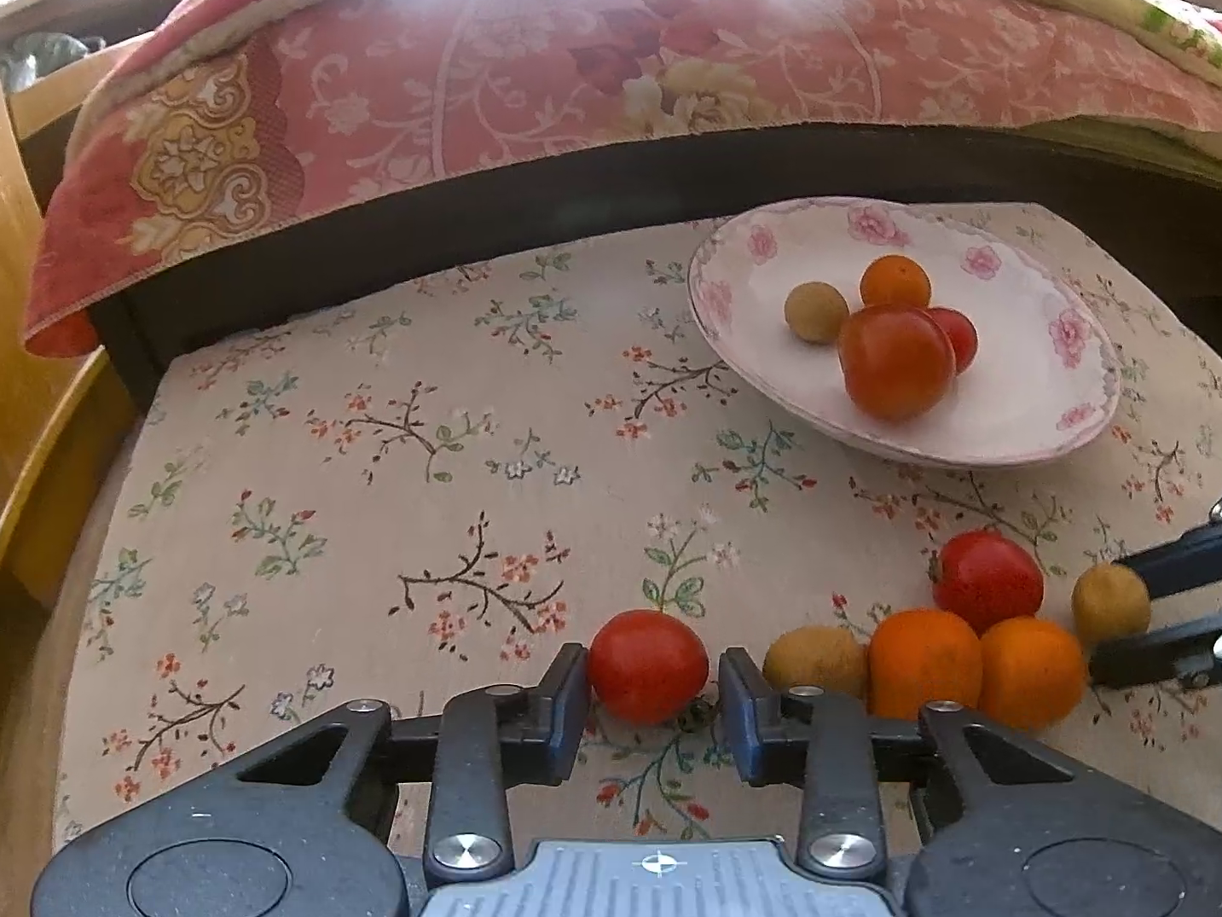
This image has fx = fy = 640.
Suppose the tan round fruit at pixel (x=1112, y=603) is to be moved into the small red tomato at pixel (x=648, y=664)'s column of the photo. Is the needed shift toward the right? No.
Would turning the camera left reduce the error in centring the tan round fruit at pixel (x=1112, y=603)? No.
